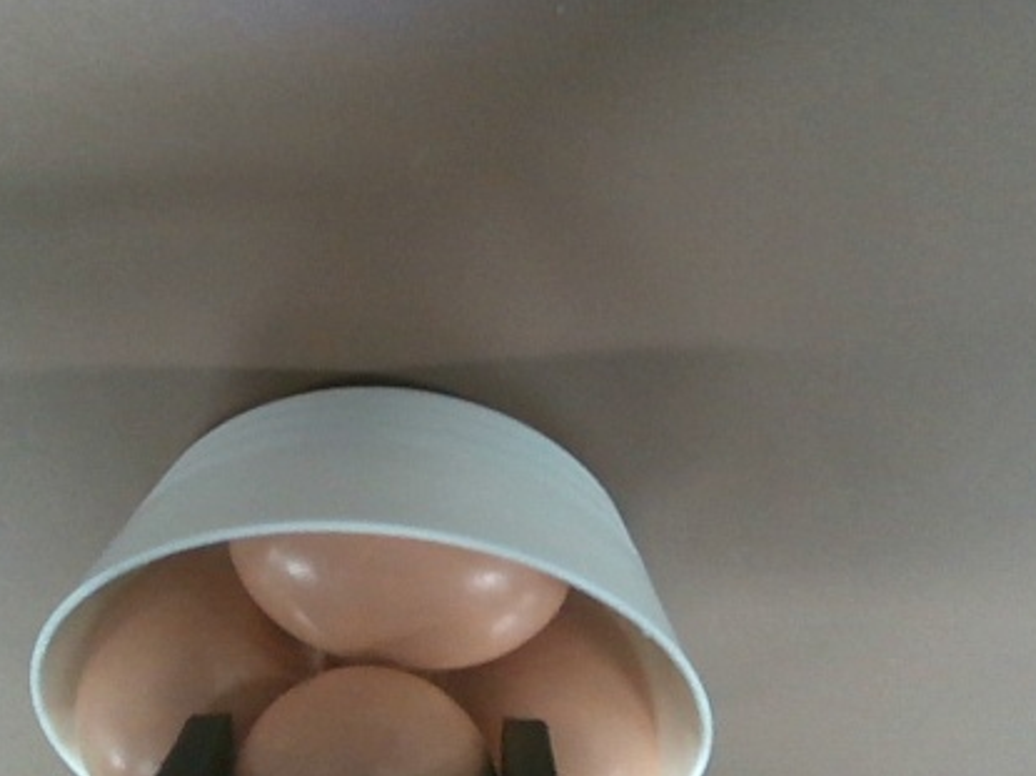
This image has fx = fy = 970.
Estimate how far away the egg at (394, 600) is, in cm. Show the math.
Physical size ≈ 4.9 cm
Opposite edges: (243, 580), (545, 621)
Size in pixels = √((545 - 243)² + (621 - 580)²) = 305 px
Distance = focal length · physical size / size in pixels = 970 · 4.9 / 305 = 15.6 cm
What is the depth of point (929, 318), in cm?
16.0
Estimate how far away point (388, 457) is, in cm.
14.7
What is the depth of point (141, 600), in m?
0.17
